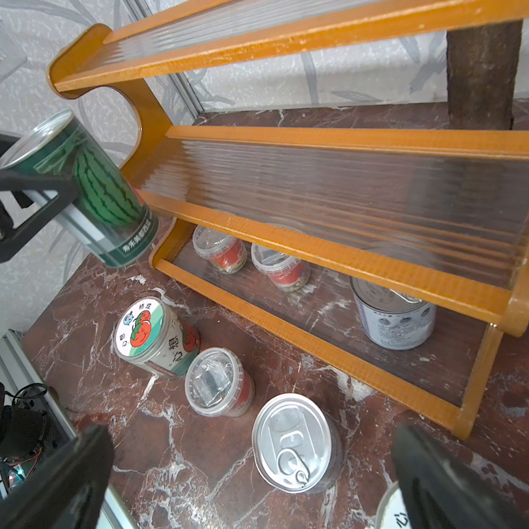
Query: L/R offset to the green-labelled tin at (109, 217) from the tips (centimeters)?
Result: 13.2 centimeters left
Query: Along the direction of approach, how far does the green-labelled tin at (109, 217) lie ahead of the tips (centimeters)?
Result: around 19.9 centimeters
